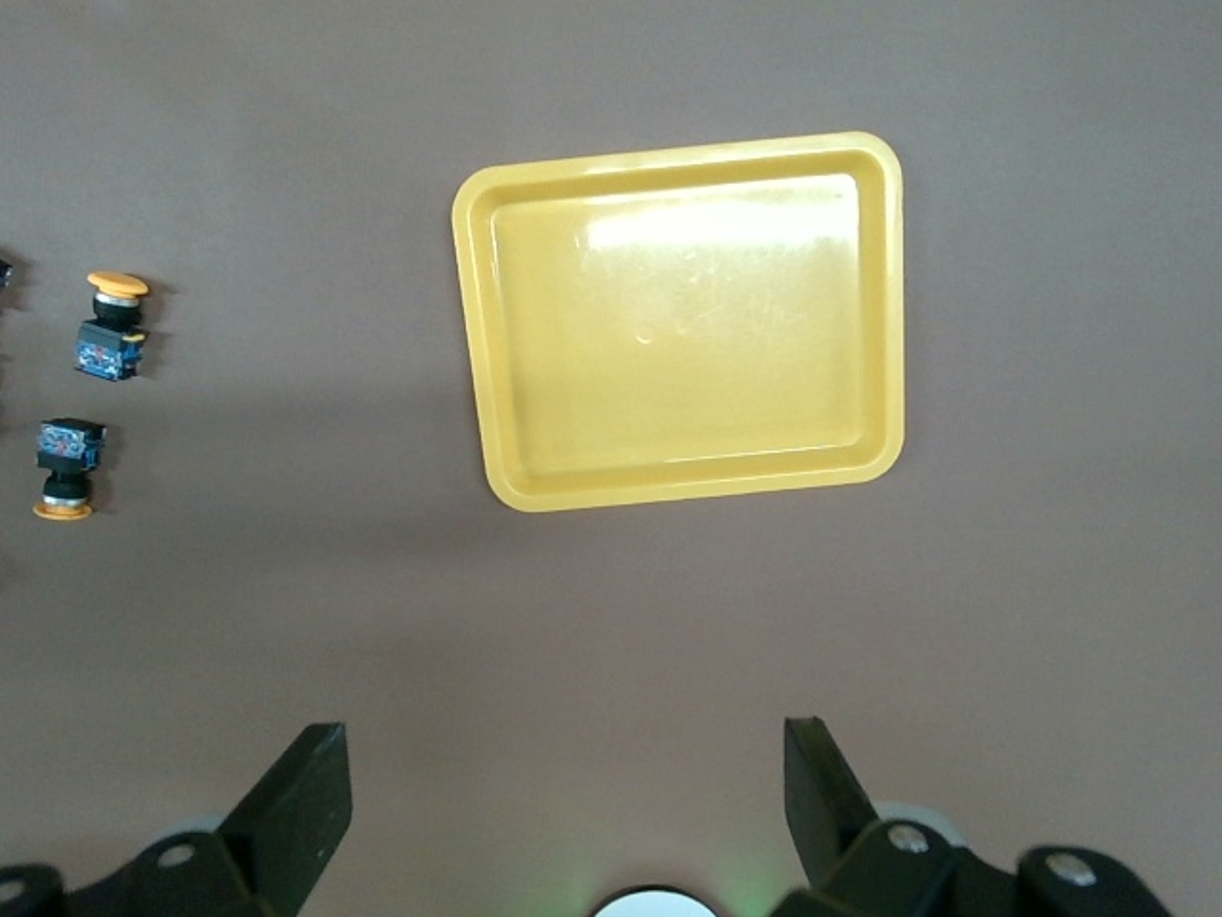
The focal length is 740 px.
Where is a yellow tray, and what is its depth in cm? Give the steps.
Location: (684, 314)
Edges: (468, 342), (901, 303)
Size in the image = √((901 − 468)² + (342 − 303)²) = 435 px
True size ≈ 33.3 cm
Depth = focal length × true size ÷ size in the image = 740 × 33.3 ÷ 435 = 56.6 cm
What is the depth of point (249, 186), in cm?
56.5
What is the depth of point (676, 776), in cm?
67.6
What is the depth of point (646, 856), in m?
0.695
